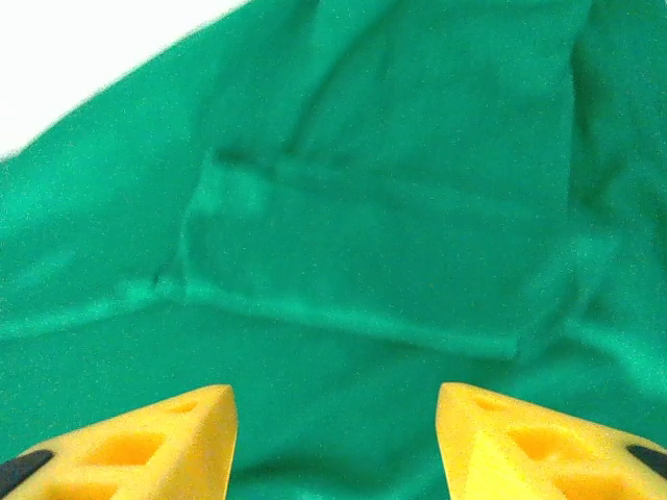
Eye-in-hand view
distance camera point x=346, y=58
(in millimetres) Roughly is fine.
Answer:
179
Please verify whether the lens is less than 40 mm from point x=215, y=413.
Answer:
no
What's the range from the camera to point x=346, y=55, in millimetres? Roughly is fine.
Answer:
179
